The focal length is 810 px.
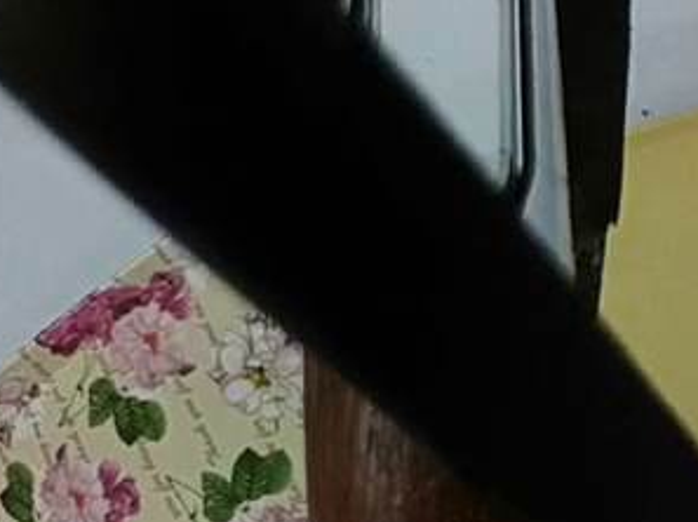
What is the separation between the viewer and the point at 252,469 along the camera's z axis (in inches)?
10.80

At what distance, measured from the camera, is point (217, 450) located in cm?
27.9

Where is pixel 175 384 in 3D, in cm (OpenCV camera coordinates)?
(-6.4, 4.4, 29.0)

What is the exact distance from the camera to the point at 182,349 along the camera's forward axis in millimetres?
294

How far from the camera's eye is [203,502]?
275mm

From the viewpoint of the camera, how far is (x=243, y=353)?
0.288 meters

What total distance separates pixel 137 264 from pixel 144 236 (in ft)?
0.080

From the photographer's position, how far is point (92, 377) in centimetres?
30.0

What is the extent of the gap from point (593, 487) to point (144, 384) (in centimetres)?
27.3

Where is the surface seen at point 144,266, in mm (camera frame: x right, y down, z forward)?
(-77, 1, 301)

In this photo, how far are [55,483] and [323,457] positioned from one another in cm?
26.2

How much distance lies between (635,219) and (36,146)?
255 millimetres

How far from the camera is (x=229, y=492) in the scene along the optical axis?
274 millimetres

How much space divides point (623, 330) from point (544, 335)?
0.258m

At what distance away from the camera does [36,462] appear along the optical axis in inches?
11.69

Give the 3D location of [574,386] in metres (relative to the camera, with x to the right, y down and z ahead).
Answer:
(0.010, 0.006, 0.035)

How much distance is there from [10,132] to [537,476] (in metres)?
0.362

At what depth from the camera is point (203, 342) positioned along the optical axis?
0.961ft
